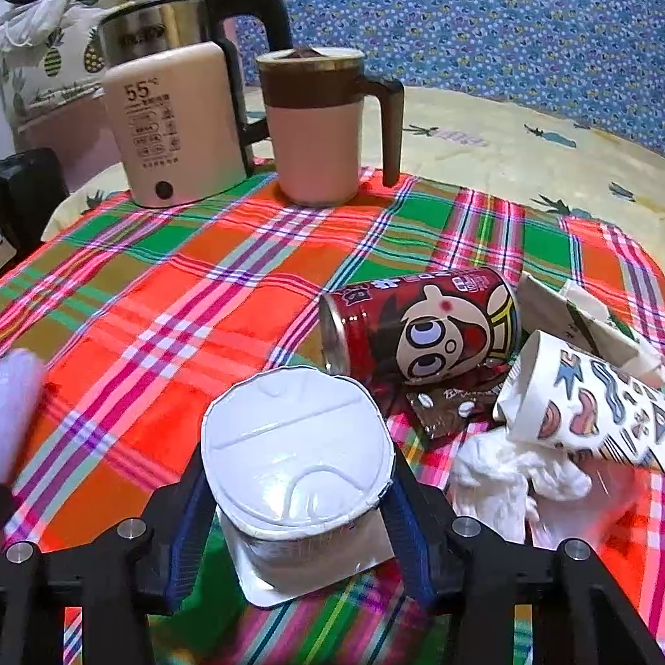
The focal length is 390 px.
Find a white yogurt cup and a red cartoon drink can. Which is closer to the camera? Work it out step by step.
White yogurt cup: at (296, 444), depth: about 9.1 cm
Red cartoon drink can: at (423, 329), depth: about 14.9 cm
Comparison: 9.1 < 14.9
Closer: white yogurt cup
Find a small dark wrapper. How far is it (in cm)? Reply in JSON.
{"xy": [444, 409], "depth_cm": 15.9}
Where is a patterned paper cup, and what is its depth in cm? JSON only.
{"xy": [602, 411], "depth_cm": 9.6}
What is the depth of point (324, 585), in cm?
12.1
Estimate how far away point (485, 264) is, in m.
0.241
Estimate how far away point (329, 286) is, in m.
0.237
